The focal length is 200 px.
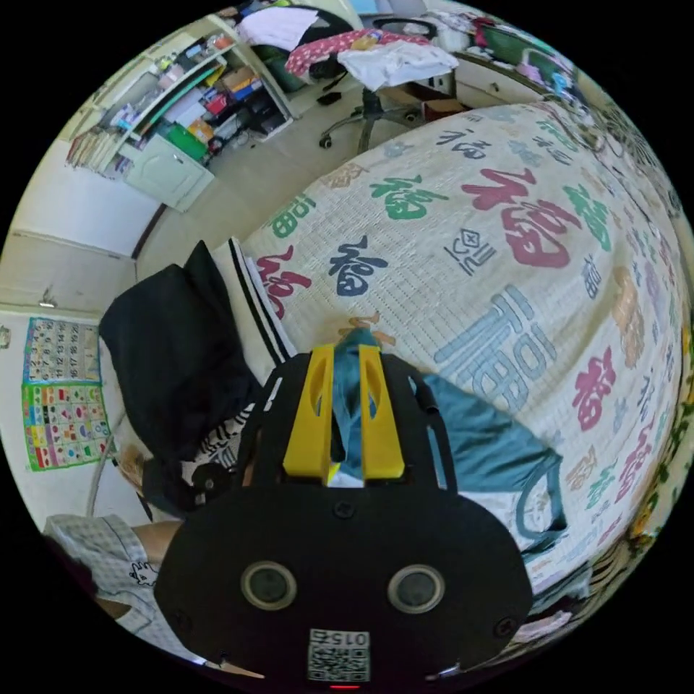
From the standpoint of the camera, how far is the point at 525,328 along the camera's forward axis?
19.8 centimetres

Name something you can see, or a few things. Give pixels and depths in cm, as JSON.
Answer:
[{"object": "short sleeve", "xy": [491, 441], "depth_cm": 20.4}, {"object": "quilt", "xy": [506, 217], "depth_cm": 20.4}]

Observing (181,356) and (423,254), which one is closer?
(181,356)

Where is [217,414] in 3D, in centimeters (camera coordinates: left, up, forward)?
(15.6, -7.7, 20.5)

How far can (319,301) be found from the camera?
0.267 metres

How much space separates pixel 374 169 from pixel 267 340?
324 mm

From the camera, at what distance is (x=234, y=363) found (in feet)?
0.628

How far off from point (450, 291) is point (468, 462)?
0.718 ft

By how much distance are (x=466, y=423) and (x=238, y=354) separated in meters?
0.277

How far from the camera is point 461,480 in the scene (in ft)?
0.694

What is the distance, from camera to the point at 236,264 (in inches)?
9.31

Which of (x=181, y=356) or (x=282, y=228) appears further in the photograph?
(x=282, y=228)

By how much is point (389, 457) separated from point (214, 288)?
263mm

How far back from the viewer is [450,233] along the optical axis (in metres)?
0.224

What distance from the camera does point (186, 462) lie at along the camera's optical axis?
0.983ft

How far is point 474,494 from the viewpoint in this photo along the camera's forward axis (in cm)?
20.6

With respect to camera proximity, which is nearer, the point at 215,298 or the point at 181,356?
the point at 181,356

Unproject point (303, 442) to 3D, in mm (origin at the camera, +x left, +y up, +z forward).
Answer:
(15, -32, 65)
